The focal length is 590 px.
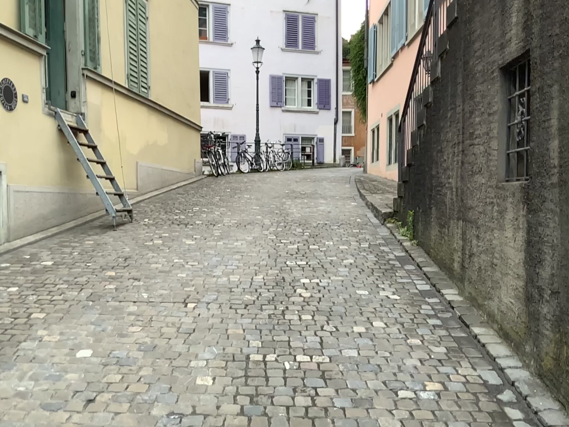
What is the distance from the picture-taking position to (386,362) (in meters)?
3.36

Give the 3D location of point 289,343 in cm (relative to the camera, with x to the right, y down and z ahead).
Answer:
(3, 79, 358)

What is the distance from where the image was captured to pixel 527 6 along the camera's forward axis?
3.35 meters

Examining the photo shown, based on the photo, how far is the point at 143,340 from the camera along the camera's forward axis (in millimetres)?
3541

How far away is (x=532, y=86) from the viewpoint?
3260 millimetres

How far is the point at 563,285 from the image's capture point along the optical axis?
2.88 meters

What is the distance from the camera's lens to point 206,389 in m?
2.95

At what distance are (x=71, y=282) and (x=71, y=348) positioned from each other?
54.4 inches

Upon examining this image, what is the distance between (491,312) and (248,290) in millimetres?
1776

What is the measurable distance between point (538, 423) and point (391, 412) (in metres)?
0.65

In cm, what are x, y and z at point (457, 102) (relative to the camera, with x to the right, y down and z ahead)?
(138, -88, 475)

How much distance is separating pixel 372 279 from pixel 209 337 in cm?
182

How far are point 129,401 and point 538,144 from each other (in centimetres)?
247

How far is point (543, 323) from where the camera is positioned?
3105mm

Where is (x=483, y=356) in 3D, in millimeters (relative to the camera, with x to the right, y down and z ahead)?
(1148, 831, 3460)

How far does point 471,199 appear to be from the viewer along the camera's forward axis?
14.2 feet

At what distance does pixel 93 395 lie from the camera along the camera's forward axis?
2.83 metres
